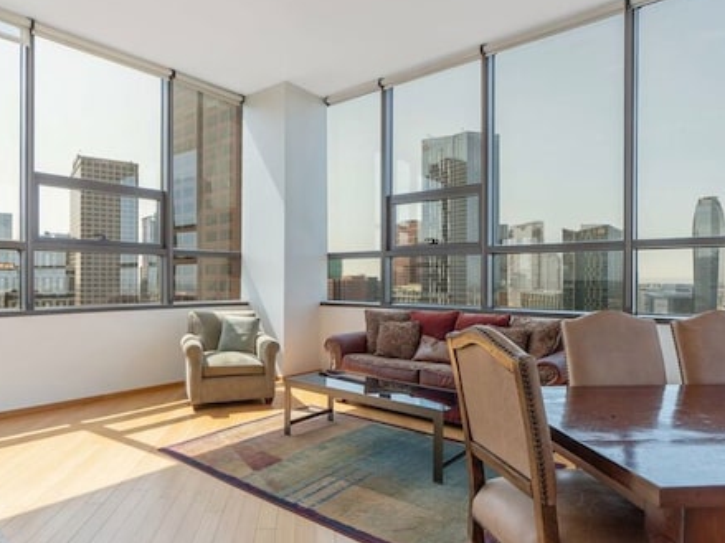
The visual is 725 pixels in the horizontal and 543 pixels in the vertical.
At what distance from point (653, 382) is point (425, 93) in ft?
12.8

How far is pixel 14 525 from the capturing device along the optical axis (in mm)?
2200

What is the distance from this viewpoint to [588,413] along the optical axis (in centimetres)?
166

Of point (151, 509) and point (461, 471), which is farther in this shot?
point (461, 471)

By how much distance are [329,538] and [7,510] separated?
1621 mm

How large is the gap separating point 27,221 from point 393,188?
3.54 meters

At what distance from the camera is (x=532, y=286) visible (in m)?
4.42

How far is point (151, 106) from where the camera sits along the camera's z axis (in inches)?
195

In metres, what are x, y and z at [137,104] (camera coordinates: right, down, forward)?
(-2.29, -1.70, 4.85)

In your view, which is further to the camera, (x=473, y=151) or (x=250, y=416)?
(x=473, y=151)

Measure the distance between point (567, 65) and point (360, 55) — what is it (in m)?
1.88

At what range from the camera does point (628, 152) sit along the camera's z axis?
3.96 meters

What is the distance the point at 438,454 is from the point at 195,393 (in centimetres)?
225

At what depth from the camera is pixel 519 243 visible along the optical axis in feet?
14.8

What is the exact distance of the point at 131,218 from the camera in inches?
187

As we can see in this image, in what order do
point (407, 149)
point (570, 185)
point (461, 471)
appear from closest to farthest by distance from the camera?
point (461, 471)
point (570, 185)
point (407, 149)

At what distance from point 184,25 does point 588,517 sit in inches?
174

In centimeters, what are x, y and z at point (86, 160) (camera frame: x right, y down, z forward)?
(-258, -103, 444)

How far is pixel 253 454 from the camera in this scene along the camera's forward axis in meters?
3.12

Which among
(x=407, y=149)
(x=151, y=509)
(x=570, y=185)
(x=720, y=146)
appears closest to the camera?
(x=151, y=509)

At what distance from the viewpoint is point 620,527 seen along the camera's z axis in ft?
4.66

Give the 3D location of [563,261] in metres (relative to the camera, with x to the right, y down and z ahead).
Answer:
(1.74, -0.09, 4.28)

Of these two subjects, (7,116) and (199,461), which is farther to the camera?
(7,116)
